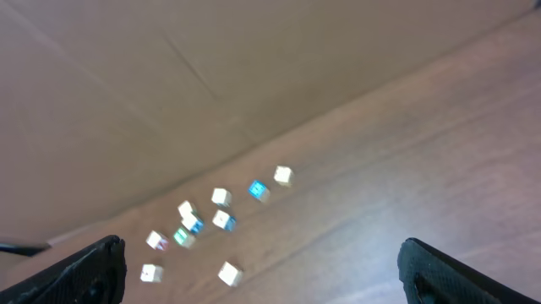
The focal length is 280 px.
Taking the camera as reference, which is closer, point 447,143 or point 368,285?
point 368,285

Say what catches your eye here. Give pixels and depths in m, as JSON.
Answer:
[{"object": "loose cubes", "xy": [229, 272], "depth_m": 0.526}]

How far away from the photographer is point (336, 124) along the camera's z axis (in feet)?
2.049

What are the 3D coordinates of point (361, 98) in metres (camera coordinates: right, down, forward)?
(0.215, -0.121, 0.631)

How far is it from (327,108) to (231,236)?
362 mm

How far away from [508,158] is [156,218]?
75.5 cm

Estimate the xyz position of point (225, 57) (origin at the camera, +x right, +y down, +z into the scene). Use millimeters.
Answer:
(-74, -161, 475)

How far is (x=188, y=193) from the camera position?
706mm

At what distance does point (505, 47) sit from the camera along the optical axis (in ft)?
1.807

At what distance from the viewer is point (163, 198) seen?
0.733 meters

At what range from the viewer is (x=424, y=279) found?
3.16 inches

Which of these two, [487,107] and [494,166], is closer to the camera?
[494,166]

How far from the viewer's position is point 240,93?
54.6 cm

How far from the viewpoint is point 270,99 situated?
0.578 m

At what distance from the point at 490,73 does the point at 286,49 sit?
409 mm

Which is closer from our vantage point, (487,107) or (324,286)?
(324,286)

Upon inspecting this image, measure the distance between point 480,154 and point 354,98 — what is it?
10.53 inches

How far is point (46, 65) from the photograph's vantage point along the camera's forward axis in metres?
0.416
